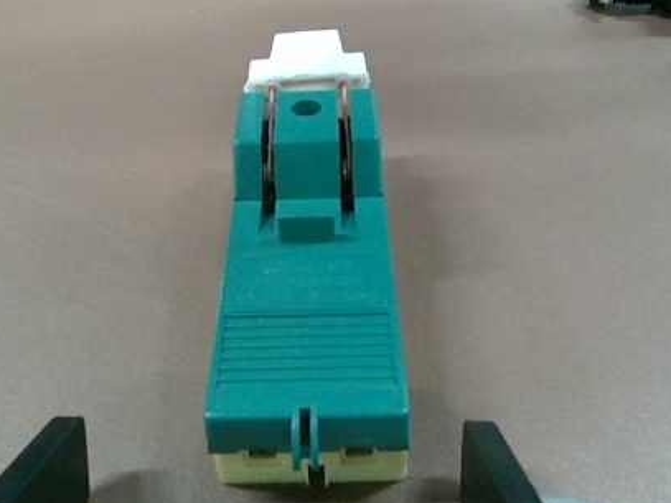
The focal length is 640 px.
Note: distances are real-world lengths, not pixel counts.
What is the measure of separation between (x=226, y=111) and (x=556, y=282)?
0.15 meters

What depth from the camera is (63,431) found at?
141 millimetres

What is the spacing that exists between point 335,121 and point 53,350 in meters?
0.10

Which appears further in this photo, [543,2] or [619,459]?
[543,2]

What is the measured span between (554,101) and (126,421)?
0.693 feet

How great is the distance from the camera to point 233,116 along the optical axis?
0.27 m

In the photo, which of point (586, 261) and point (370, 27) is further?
point (370, 27)

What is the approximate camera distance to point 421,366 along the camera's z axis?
17.6 cm

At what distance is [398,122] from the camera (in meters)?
0.26

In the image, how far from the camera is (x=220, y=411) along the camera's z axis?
13.4 centimetres

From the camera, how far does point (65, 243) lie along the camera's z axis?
0.21m

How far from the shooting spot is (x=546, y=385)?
0.561 feet

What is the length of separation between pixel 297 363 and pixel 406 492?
1.60 inches

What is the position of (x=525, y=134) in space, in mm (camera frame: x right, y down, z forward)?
(75, -47, 255)

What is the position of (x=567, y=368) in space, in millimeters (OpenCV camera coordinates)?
(62, 31, 175)

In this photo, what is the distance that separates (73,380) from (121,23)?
9.11 inches

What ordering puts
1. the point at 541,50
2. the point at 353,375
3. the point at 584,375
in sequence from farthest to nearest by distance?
the point at 541,50
the point at 584,375
the point at 353,375

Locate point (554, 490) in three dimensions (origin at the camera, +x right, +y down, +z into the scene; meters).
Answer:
(0.050, 0.055, 0.151)

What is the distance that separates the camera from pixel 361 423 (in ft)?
0.44

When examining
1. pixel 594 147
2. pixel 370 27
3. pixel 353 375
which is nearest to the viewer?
pixel 353 375

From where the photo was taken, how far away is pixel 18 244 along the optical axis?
0.699 feet

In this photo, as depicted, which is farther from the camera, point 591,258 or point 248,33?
point 248,33

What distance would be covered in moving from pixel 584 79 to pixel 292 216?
182 mm
